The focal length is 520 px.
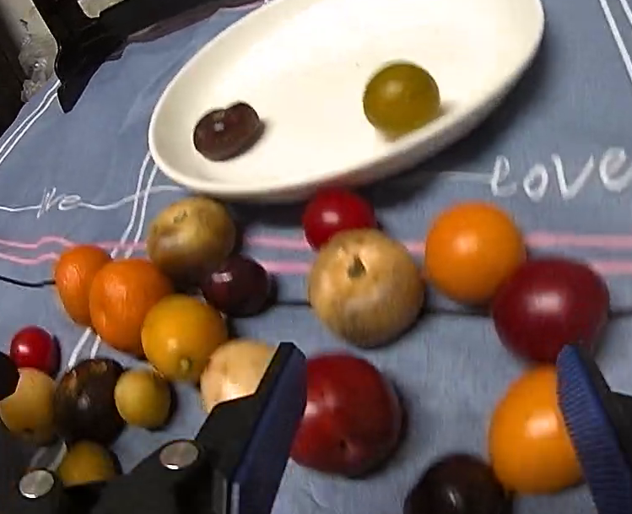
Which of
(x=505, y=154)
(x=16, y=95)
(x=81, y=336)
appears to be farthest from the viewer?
(x=16, y=95)

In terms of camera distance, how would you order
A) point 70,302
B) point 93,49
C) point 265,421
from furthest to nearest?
point 93,49 → point 70,302 → point 265,421

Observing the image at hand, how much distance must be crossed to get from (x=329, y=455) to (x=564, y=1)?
0.997 ft

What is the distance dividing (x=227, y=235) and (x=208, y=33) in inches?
12.32

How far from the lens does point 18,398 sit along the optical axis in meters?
0.224

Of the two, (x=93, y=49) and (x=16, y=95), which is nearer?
(x=93, y=49)

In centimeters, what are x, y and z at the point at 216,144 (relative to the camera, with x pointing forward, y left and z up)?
(29.6, 6.0, 6.4)

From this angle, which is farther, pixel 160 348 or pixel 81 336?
pixel 81 336

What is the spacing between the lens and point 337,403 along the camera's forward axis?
15.4 cm

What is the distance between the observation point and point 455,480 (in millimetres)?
132

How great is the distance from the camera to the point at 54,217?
374 millimetres

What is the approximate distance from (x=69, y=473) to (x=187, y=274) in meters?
0.110

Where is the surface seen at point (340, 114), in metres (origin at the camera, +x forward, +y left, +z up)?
(0.296, -0.013, 0.083)

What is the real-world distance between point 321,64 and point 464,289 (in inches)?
8.88

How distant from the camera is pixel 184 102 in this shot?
350 millimetres

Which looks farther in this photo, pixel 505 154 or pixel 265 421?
pixel 505 154

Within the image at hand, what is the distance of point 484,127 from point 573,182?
6.1cm

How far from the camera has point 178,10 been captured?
50.7cm

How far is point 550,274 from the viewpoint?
14.8 cm

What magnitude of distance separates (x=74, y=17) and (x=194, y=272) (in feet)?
1.584

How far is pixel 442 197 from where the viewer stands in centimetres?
22.8

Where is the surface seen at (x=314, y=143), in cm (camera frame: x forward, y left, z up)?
(28.8, 0.2, 6.4)

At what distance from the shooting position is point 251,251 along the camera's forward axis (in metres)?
0.261
